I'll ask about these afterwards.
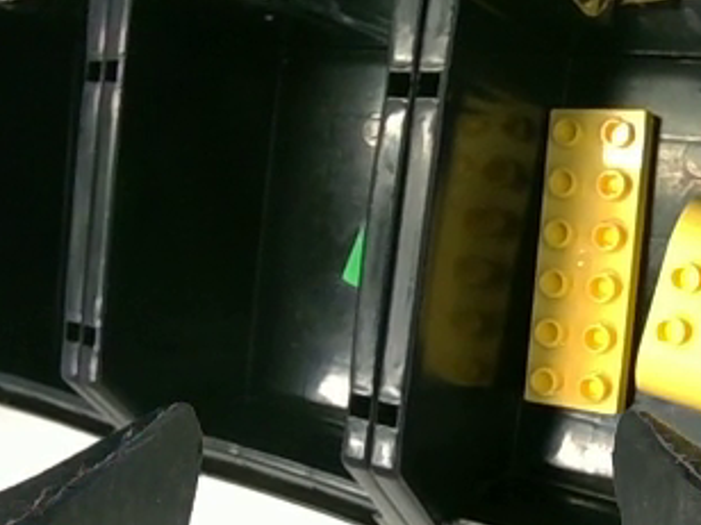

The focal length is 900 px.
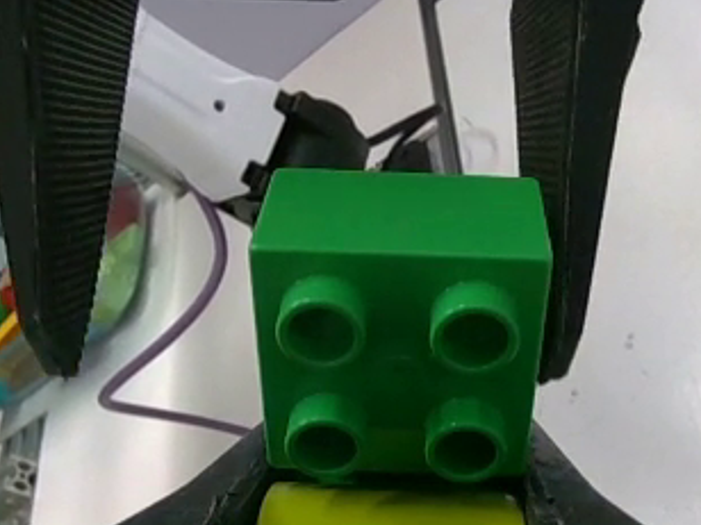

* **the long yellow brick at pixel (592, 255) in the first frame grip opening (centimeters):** 3.3
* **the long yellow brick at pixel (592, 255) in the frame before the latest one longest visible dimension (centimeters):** 9.6
